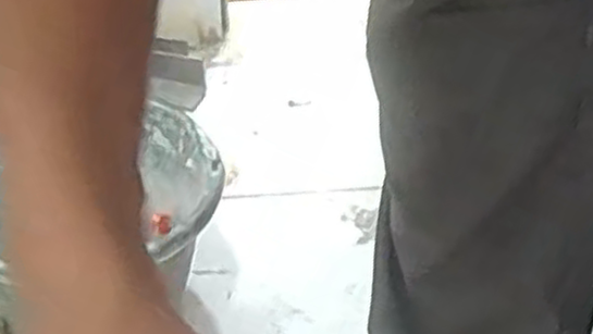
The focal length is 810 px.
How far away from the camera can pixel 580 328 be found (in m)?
0.545

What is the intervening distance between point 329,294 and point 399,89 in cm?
33.5

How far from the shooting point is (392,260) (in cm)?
58.2

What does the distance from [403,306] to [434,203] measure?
0.077 meters

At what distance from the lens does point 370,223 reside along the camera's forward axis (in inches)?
34.72

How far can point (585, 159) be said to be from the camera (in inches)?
20.33

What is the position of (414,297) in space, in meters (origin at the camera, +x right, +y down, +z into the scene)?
(0.081, 0.091, 0.562)

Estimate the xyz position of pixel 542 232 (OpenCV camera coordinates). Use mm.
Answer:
(157, 43, 530)

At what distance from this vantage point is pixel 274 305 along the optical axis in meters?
0.799

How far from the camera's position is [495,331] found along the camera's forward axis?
0.542 m

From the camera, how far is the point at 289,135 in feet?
3.507

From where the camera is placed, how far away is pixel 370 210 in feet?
2.938

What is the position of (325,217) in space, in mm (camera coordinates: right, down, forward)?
(32, 57, 896)

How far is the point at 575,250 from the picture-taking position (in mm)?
525
